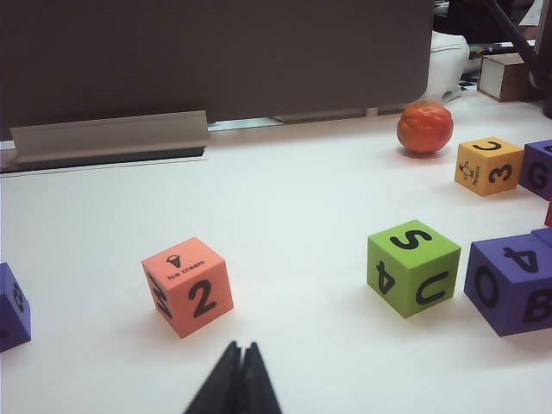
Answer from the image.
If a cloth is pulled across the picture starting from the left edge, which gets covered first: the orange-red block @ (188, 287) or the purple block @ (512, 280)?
The orange-red block
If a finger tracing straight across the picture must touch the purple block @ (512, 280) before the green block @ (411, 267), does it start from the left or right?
Right
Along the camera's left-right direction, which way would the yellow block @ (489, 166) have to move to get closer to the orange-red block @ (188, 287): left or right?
Left
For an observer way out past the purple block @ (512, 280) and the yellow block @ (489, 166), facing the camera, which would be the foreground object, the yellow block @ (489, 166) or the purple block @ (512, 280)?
The yellow block
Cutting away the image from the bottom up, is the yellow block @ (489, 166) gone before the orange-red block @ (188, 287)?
No
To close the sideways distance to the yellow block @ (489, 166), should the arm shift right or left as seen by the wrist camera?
Right
